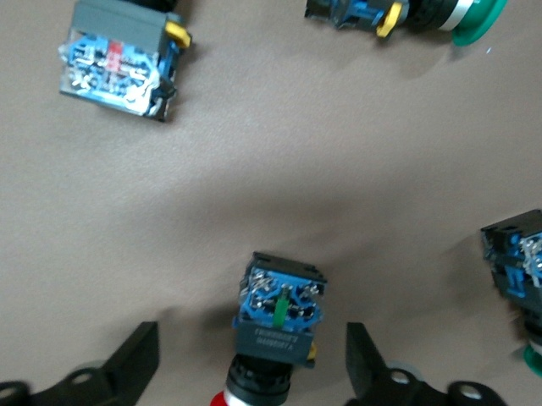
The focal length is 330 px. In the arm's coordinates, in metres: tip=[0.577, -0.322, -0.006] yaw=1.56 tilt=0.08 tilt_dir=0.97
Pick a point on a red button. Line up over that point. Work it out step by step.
Red button: at (275, 331)
Going straight down, the gripper lands at: (253, 330)
Offset right in the image ≈ 0.010 m
Offset up in the image ≈ 0.012 m
Image right, in the arm's axes = (cos(yaw), sin(yaw)) = (cos(1.56), sin(1.56)) = (0.011, 1.000)
Image up, in the arm's axes = (-sin(yaw), cos(yaw)) = (-1.000, 0.011)
Move = offset right × image right + offset up × image up = 0.010 × (0.011, 1.000) + 0.012 × (-1.000, 0.011) = (-0.012, 0.010) m
Target = tip + move = (0.577, -0.322) + (-0.012, 0.010) = (0.565, -0.312) m
Distance to move = √((-0.012)² + 0.010²) = 0.016 m
Lined up to begin with (within 0.02 m)? 0.016 < 0.02, so yes
